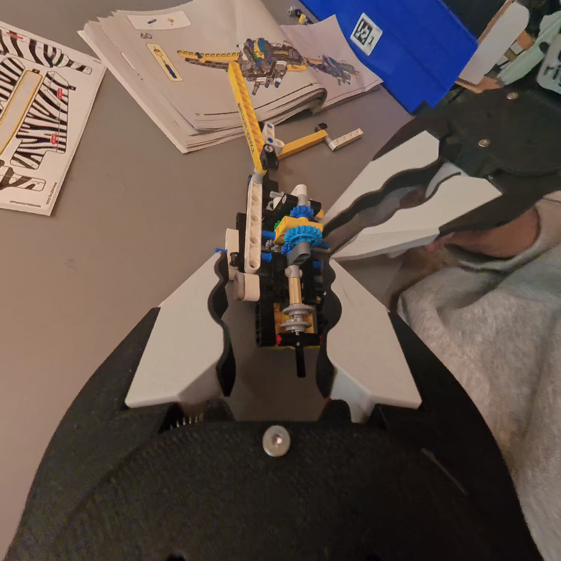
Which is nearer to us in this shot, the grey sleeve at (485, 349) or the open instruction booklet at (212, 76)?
The grey sleeve

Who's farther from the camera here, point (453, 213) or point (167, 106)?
Point (167, 106)

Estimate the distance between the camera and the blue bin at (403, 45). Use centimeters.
Around 34.1 centimetres

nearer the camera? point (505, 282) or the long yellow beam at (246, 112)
The long yellow beam at (246, 112)

